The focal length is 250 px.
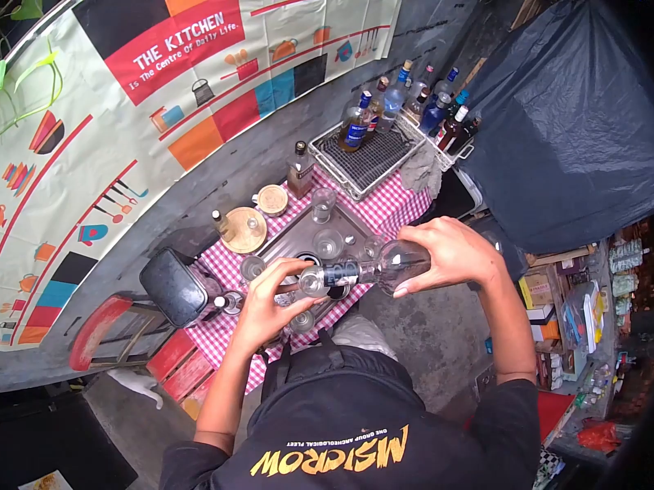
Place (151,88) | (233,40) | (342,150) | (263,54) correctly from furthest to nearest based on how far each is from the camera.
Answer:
(342,150)
(263,54)
(233,40)
(151,88)

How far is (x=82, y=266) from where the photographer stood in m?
0.378

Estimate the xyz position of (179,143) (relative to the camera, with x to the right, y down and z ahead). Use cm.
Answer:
(-28.6, -20.0, 40.2)

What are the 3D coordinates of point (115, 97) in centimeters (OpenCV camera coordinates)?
(-29.0, -20.9, 21.0)

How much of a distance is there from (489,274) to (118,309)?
0.958 metres

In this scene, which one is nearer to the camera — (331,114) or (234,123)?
(234,123)

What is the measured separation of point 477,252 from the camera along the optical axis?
297 millimetres

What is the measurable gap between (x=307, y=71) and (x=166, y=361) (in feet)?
4.286

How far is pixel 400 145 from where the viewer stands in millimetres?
957

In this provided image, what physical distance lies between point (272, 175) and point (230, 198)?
0.550ft

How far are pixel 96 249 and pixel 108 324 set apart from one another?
402 millimetres

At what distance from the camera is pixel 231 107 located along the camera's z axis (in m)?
0.433

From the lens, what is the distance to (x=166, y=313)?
0.526 metres

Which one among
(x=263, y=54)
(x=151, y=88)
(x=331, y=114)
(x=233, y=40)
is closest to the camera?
(x=151, y=88)

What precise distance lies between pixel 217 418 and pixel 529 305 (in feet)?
5.877

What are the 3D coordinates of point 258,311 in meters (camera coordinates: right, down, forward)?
(-0.095, 0.096, 0.339)

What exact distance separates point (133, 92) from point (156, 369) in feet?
4.050

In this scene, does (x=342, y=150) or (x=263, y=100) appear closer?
(x=263, y=100)

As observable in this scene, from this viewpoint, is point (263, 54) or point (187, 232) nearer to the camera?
point (263, 54)

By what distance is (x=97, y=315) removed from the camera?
1.711ft

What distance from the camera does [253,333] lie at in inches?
13.43

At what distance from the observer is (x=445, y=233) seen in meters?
0.316

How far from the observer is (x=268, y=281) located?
340 mm
